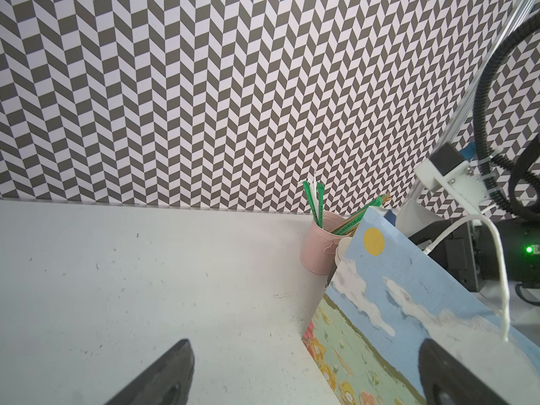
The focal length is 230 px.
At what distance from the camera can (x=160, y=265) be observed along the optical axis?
0.461m

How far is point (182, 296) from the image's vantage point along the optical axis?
41.4 cm

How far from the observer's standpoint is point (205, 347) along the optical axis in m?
0.349

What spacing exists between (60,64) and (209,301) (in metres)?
0.477

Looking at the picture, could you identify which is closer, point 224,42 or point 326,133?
point 224,42

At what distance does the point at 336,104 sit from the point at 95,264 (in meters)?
0.639

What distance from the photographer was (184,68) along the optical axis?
51.7 centimetres

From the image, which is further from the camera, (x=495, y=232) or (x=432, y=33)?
(x=432, y=33)

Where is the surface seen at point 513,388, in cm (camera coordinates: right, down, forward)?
(19.4, 13.9, 14.4)

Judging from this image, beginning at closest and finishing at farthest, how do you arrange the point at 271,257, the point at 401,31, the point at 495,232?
the point at 495,232 < the point at 271,257 < the point at 401,31

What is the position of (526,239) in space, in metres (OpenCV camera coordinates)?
(0.231, 0.030, 0.172)

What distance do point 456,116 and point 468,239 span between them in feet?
2.608

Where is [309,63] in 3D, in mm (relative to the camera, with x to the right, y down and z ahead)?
(102, -311, 561)

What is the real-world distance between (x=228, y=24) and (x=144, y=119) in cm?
25.6

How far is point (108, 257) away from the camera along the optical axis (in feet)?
1.499

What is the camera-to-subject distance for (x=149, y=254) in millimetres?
480

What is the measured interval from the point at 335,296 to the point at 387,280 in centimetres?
9.0

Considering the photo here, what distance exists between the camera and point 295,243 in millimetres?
605

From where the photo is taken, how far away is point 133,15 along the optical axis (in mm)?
468

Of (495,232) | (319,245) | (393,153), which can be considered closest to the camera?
(495,232)

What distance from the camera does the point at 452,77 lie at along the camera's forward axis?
0.671 m

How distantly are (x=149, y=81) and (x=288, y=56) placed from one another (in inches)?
11.94
